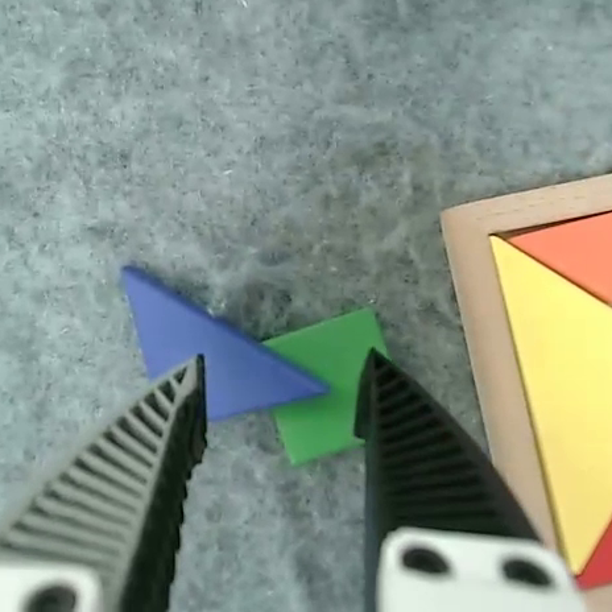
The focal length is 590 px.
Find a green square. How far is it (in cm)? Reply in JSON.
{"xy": [315, 426], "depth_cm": 16.5}
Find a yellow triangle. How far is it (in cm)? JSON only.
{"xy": [606, 384], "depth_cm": 16.7}
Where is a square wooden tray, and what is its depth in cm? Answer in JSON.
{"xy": [468, 223], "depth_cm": 17.1}
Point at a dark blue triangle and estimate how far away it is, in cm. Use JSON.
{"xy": [248, 377], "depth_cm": 15.7}
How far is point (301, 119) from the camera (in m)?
0.18
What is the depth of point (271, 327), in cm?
17.7
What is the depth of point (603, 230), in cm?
17.0
